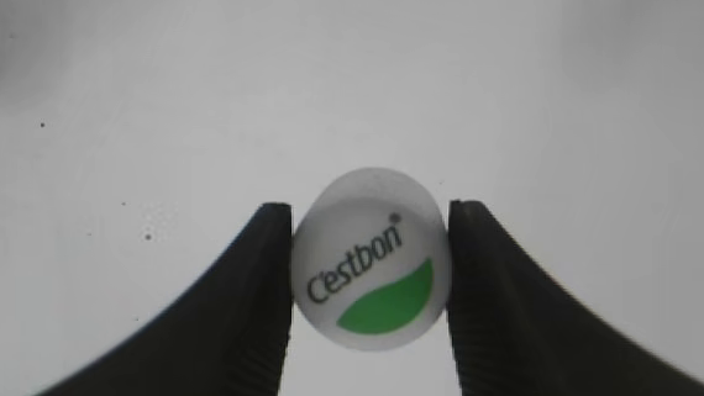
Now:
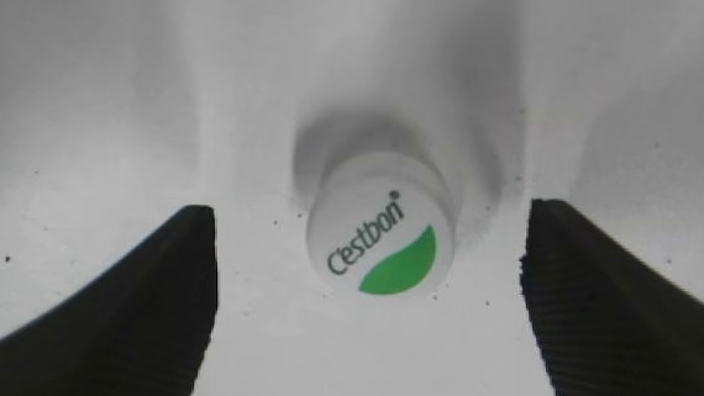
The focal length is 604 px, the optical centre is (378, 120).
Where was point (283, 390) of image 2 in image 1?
[233, 207]
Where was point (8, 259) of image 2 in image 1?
[41, 124]
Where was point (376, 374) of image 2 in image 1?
[294, 190]
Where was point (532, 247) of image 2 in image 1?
on the gripper
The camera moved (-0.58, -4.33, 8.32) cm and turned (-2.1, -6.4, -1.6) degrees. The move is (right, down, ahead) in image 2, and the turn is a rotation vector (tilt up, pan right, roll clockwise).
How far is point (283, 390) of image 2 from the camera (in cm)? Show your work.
Same point in image 1: (233, 207)
Lens distortion: small
Without the rotation = (233, 207) rotated by (2.1, 6.4, 1.6) degrees = (301, 180)
Disparity in y = 180 - 390 = -210 px
Pixels from centre = 180 - 120 = 60 px
Depth = (focal length · move down - pixels from centre · move ahead) / disparity = (604 · (-4.33) - 60 · 8.32) / (-210) = (-2615.32 - 499.2) / (-210) = -3114.52 / (-210) = 14.8 cm
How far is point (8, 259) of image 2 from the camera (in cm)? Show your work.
Same point in image 1: (41, 124)
Lens distortion: small
Without the rotation = (41, 124) rotated by (2.1, 6.4, 1.6) degrees = (125, 94)
Disparity in y = 94 - 259 = -165 px
Pixels from centre = 94 - 120 = -26 px
Depth = (focal length · move down - pixels from centre · move ahead) / disparity = (604 · (-4.33) - (-26) · 8.32) / (-165) = (-2615.32 - (-216.32)) / (-165) = -2399 / (-165) = 14.5 cm
